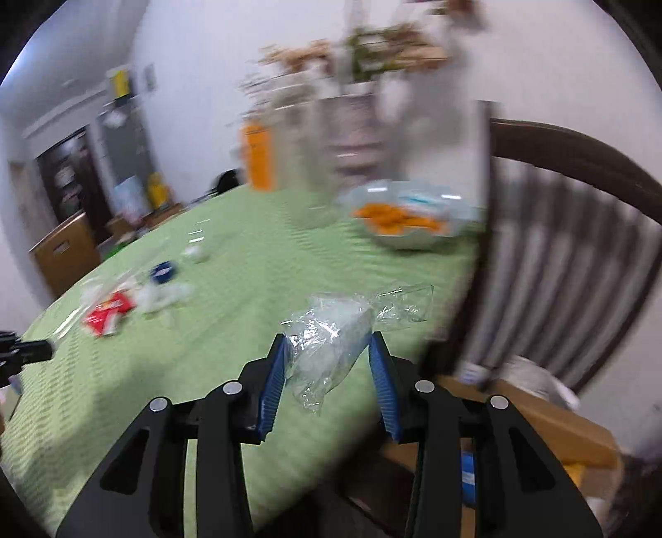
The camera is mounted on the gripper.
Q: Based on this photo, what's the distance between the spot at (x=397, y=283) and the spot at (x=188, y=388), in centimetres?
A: About 28 cm.
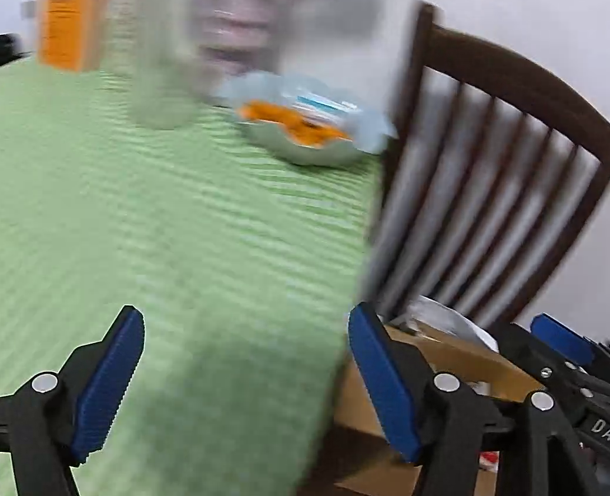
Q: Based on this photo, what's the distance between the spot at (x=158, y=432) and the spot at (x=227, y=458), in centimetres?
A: About 4 cm.
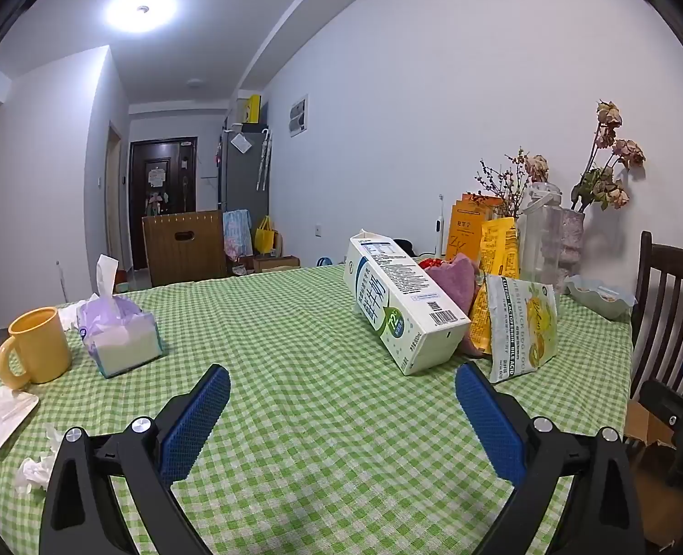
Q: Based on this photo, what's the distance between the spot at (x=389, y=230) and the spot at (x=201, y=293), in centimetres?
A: About 108 cm.
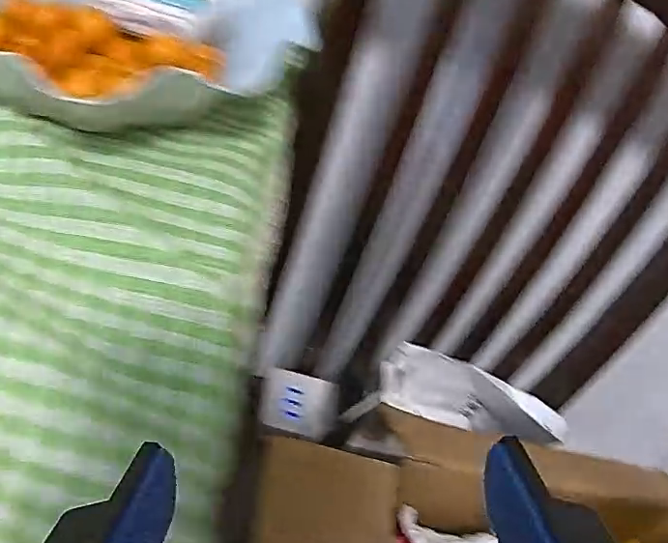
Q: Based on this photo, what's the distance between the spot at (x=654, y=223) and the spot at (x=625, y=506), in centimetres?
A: About 25 cm.
